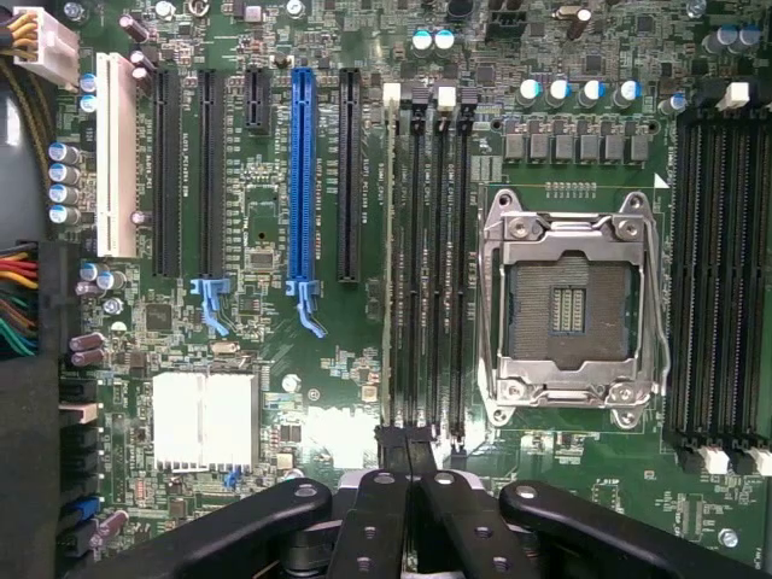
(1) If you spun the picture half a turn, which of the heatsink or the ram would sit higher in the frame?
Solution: the heatsink
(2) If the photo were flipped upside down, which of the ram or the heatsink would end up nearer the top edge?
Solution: the heatsink
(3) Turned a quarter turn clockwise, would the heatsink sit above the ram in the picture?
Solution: yes
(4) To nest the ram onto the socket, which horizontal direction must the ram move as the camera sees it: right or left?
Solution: right
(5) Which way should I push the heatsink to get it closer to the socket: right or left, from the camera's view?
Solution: right
